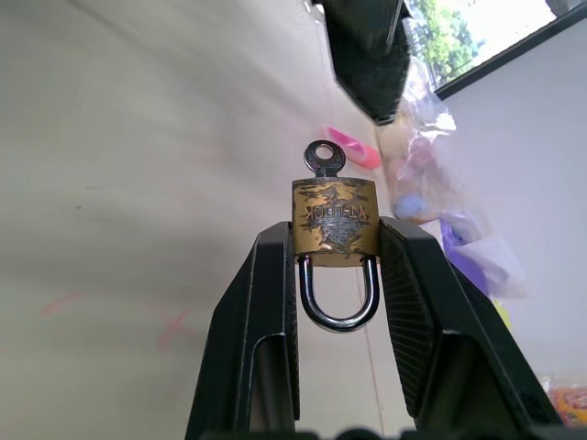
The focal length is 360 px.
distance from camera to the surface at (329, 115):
48.3 cm.
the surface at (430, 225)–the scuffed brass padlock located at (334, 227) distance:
36.1 cm.
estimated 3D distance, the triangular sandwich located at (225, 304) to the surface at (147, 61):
Not in this picture.
